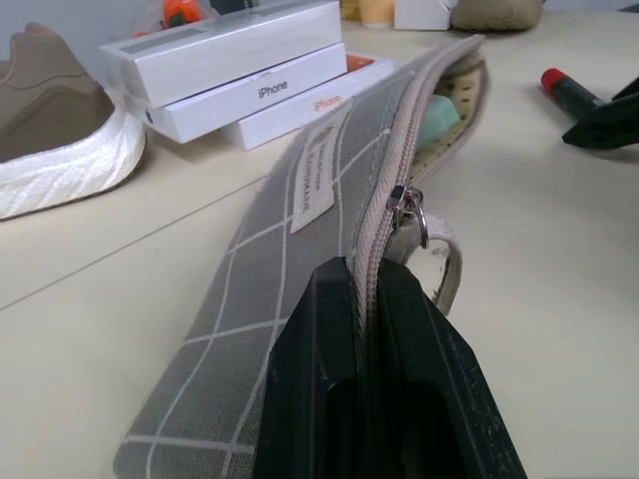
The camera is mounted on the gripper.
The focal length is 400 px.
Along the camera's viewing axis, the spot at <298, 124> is 33.6 cm out.
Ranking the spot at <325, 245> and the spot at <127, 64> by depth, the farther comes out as the spot at <127, 64>.
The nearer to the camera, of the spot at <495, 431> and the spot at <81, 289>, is the spot at <495, 431>.
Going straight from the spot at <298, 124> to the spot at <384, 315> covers 29.1 cm.
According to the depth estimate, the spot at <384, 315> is 7.0 cm from the camera.
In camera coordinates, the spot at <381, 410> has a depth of 6.9 cm.
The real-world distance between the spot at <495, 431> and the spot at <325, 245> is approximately 6.7 cm.
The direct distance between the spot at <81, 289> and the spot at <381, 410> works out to 19.3 cm.
